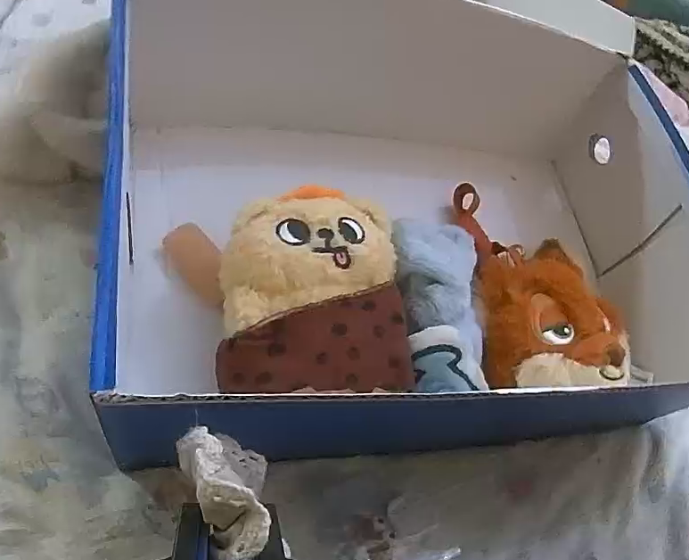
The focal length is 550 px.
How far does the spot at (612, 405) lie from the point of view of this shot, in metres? 0.220
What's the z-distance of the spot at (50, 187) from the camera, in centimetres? 32.9
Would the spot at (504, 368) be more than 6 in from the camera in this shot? Yes
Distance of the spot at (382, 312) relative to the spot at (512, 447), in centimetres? 11.4
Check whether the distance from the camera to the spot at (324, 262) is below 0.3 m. Yes
